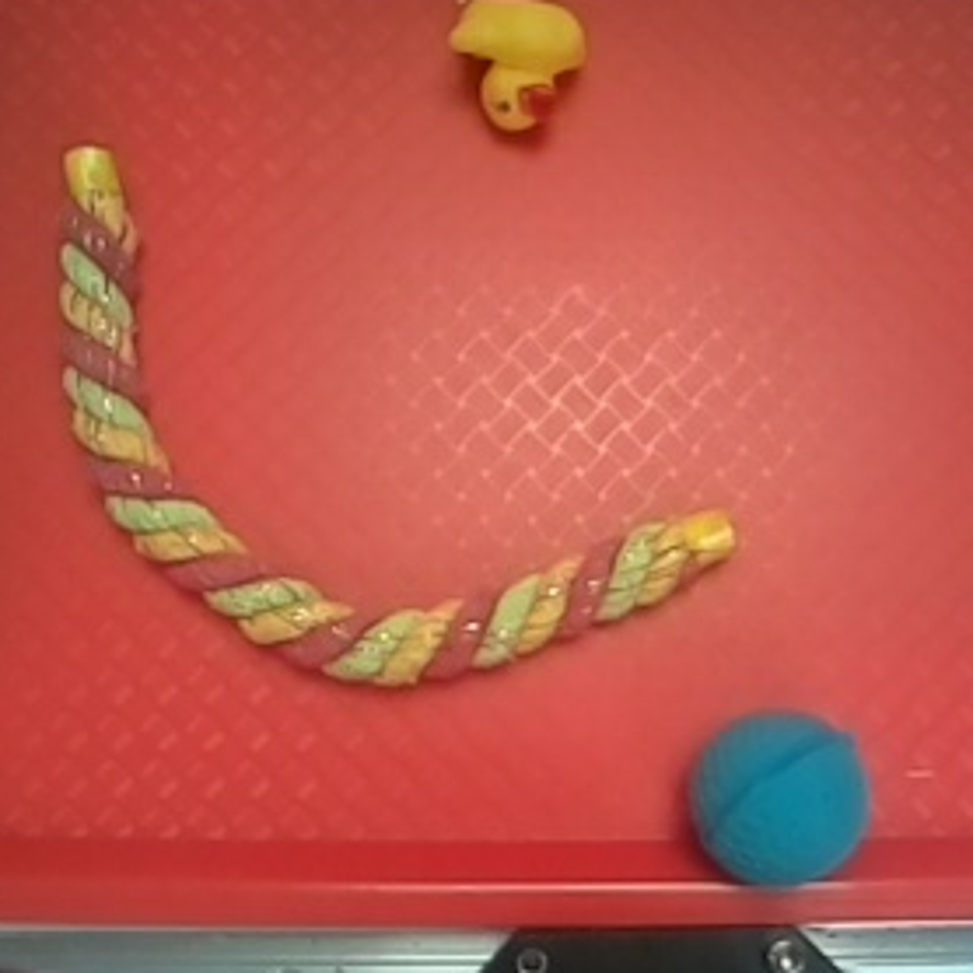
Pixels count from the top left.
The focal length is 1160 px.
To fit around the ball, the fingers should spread 0.039m.
